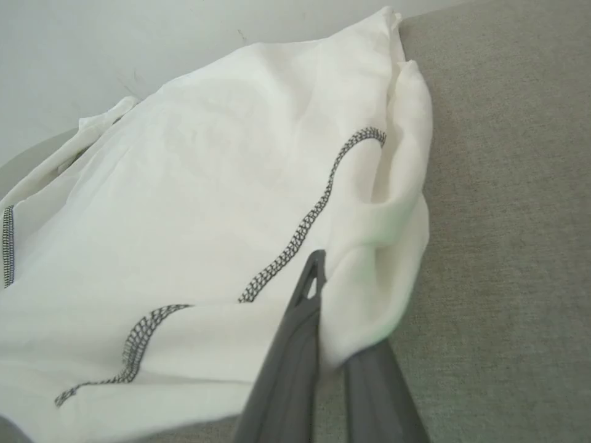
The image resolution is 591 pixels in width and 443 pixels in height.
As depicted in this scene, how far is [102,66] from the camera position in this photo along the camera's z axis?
576mm

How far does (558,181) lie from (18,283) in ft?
1.25

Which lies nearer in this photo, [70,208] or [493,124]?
[493,124]

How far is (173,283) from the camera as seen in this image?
0.641 feet

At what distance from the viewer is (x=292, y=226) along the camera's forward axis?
0.18 meters

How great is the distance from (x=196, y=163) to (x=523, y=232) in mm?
237

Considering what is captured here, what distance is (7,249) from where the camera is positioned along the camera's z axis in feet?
0.94

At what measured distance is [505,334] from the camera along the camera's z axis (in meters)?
0.12

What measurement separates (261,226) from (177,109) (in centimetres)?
21.9

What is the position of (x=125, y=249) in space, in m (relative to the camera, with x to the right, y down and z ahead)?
(-0.124, 0.021, 0.237)

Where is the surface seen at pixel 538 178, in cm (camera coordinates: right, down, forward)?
(13.2, -2.4, 14.9)

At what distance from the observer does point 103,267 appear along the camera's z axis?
23.3 cm

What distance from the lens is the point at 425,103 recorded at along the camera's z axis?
171 millimetres

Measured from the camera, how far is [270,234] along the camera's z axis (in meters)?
0.18

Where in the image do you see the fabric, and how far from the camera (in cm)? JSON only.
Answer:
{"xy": [217, 203], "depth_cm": 22.3}

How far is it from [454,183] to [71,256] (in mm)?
285

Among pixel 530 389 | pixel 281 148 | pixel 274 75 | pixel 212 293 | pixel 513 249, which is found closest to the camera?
pixel 530 389

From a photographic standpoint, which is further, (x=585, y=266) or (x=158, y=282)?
(x=158, y=282)
